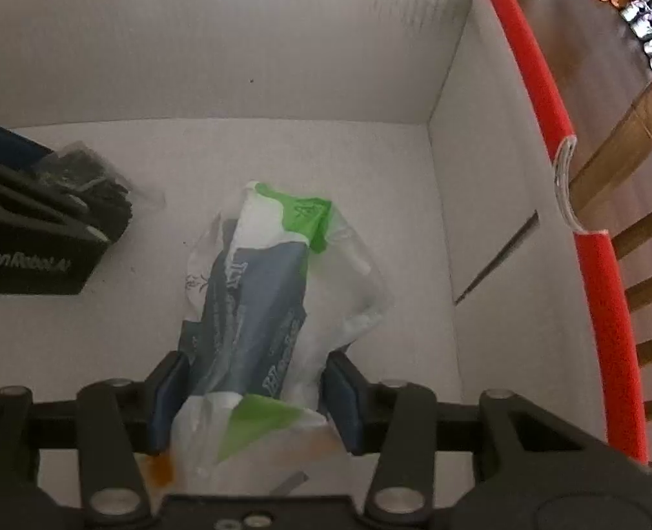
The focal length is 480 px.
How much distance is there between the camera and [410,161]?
0.766 ft

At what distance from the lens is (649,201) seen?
1.21m

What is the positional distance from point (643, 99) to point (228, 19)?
35.0 cm

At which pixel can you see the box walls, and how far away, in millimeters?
(173, 24), 179 millimeters

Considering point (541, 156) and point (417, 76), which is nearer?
point (541, 156)

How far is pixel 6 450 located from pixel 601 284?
0.13m

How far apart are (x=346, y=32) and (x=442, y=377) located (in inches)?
5.92

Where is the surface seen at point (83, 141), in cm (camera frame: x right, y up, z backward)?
(-12.4, 6.4, -22.0)

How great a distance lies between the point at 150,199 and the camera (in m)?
0.21

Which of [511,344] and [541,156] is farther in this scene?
[511,344]

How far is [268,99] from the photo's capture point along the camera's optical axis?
224 millimetres

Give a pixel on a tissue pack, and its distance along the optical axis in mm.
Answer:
(262, 281), 116 mm

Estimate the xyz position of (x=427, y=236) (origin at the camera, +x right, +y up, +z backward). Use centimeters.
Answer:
(4.7, 1.3, -21.8)

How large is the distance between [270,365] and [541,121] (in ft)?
0.33

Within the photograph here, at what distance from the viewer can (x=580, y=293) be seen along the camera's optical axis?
109mm

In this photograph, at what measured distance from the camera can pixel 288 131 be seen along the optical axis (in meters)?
0.23

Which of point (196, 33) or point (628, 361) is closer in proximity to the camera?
point (628, 361)

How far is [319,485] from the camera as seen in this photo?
0.16 metres

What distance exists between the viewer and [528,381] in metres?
0.13
